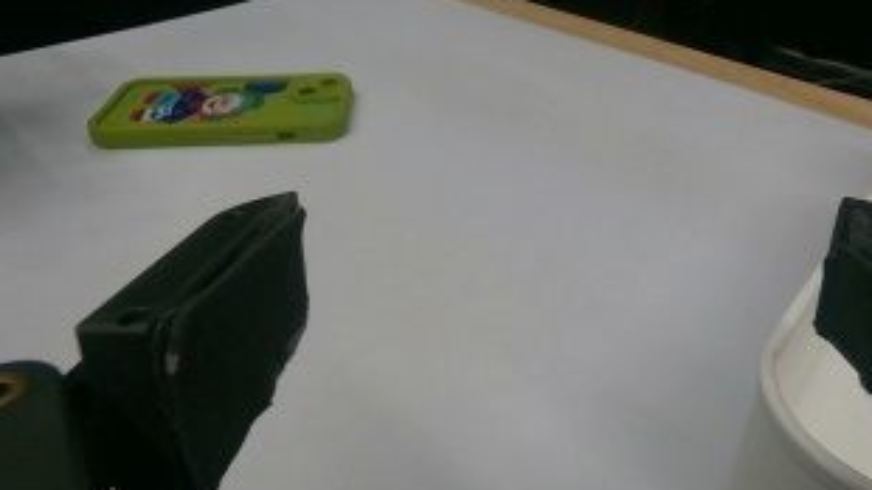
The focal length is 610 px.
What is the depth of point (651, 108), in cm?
42.2
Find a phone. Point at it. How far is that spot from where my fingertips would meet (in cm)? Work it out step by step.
Where the fingertips would meet: at (548, 228), depth: about 11.2 cm
Phone: at (265, 108), depth: about 38.4 cm
Forward = object depth - fingertip depth = 38.4 - 11.2 = 27.2 cm
Right of the fingertips: about -15.6 cm
Down from the fingertips: about -5.9 cm
Total distance = sqrt(forward^2 + right^2 + down^2) = sqrt(27.2^2 + (-15.6)^2 + (-5.9)^2) = 31.9 cm
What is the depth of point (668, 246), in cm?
29.7
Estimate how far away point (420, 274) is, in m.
0.28
